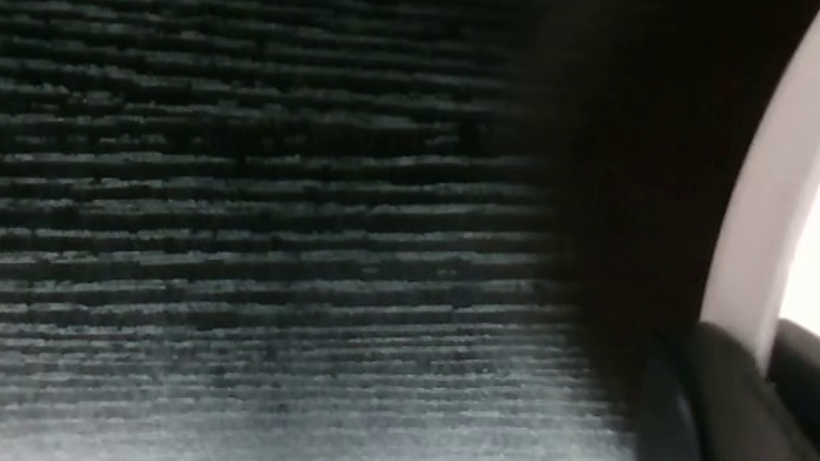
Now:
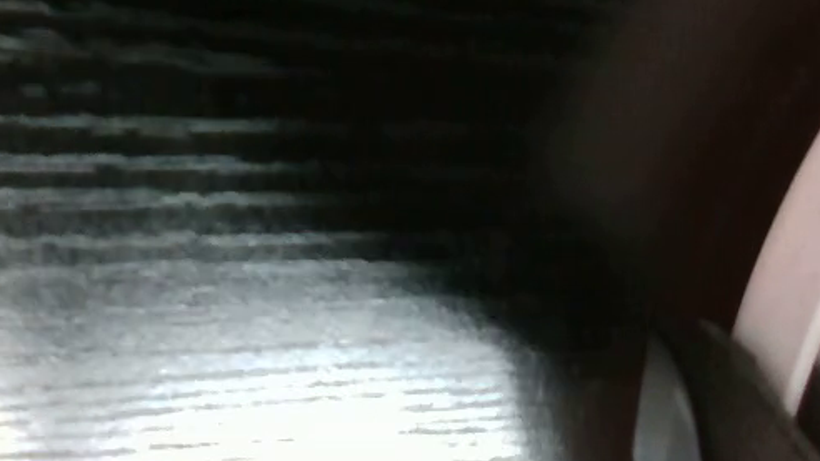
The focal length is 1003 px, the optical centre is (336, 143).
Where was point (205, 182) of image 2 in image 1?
[371, 197]
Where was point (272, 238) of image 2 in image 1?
[415, 235]
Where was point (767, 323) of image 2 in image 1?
moved
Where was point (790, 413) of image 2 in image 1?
on the gripper
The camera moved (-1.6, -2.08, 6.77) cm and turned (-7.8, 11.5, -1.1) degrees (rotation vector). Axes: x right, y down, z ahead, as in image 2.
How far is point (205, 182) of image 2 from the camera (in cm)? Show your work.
Match in image 1: (371, 197)
Lens distortion: small
Without the rotation = (371, 197) rotated by (7.8, -11.5, 1.1) degrees = (168, 58)
Shift in y = 58 - 182 = -124 px
Pixels from centre = 58 - 143 = -85 px
Depth = (focal length * move down - pixels from centre * move ahead) / shift = (1003 * (-2.08) - (-85) * 6.77) / (-124) = (-2086.24 - (-575.45)) / (-124) = -1510.79 / (-124) = 12.2 cm
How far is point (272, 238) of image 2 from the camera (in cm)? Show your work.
Match in image 1: (415, 235)
Lens distortion: small
Without the rotation = (415, 235) rotated by (7.8, -11.5, 1.1) degrees = (212, 97)
Shift in y = 97 - 238 = -141 px
Pixels from centre = 97 - 143 = -46 px
Depth = (focal length * move down - pixels from centre * move ahead) / shift = (1003 * (-2.08) - (-46) * 6.77) / (-141) = (-2086.24 - (-311.42)) / (-141) = -1774.82 / (-141) = 12.6 cm
